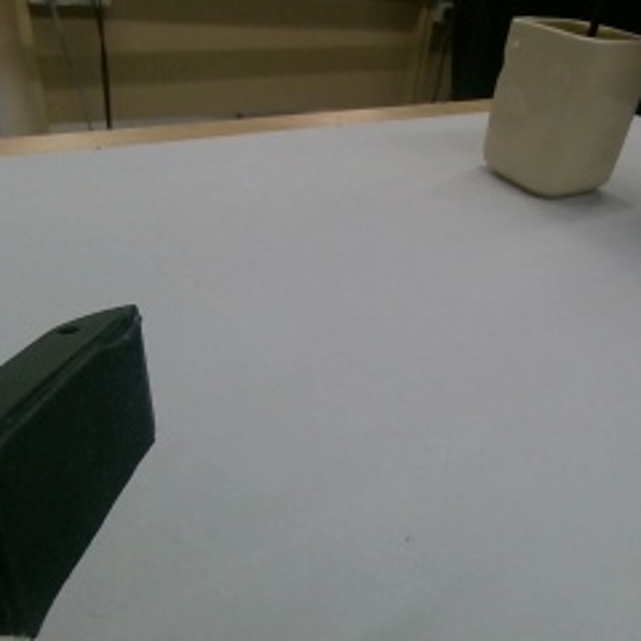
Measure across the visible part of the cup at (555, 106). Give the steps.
Actual size: about 9.5 cm
Edges: (496, 93), (629, 124)
Apparent size = sqrt((629 - 496)^2 + (124 - 93)^2) = 137 px
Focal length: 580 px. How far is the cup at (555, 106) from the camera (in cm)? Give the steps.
Depth = focal length * actual size / apparent size = 580 * 9.5 / 137 = 40.2 cm
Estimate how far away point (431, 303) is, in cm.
28.6
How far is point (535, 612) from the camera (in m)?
0.162
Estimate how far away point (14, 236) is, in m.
0.286
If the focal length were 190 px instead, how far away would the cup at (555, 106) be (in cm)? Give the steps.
Depth = focal length * actual size / apparent size = 190 * 9.5 / 137 = 13.2 cm
